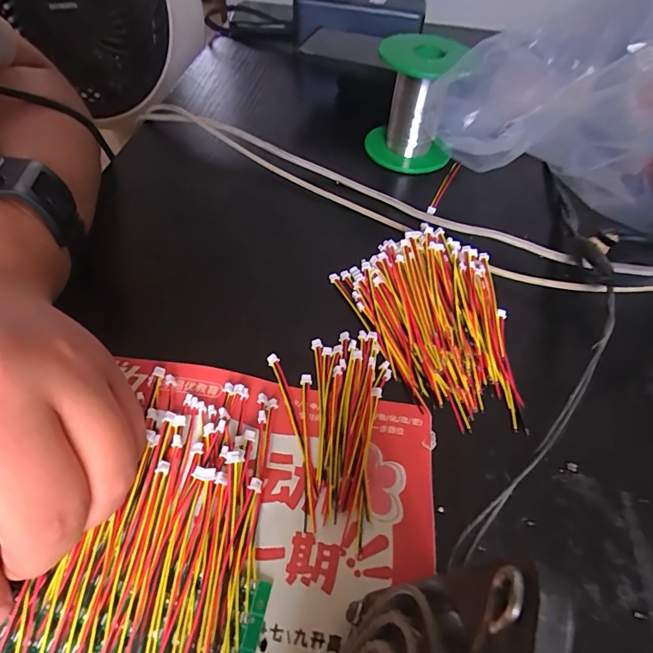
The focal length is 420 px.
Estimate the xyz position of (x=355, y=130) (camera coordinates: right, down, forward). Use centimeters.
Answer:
(2.5, -16.8, 35.8)

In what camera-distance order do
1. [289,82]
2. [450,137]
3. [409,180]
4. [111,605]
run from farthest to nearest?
[289,82]
[409,180]
[450,137]
[111,605]

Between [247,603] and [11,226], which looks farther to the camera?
[11,226]

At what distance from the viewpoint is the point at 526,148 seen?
0.920 ft

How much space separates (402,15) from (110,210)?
0.29m

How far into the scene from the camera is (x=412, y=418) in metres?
0.20

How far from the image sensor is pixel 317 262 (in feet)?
0.97

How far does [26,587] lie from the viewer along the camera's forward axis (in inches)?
5.71

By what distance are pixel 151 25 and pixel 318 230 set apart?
0.37 m

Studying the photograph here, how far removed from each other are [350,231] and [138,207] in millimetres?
160

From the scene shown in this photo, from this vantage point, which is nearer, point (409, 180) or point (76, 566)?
point (76, 566)

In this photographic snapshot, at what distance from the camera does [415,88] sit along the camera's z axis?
0.27 meters

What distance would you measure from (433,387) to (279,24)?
1.294 feet

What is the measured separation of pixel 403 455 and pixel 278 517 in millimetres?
61

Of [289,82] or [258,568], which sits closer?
[258,568]

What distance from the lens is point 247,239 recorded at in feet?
0.99

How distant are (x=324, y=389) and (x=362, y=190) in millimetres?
161

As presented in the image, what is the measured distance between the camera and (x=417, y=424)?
0.644ft

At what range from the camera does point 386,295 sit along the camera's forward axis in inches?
9.27

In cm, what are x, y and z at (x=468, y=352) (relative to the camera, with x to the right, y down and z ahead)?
(7.3, 1.4, 21.5)

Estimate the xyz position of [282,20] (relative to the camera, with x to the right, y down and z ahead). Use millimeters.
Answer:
(-43, -298, 407)

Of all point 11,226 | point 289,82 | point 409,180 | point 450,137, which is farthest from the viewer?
point 289,82

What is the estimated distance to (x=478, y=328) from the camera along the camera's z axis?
0.735 ft
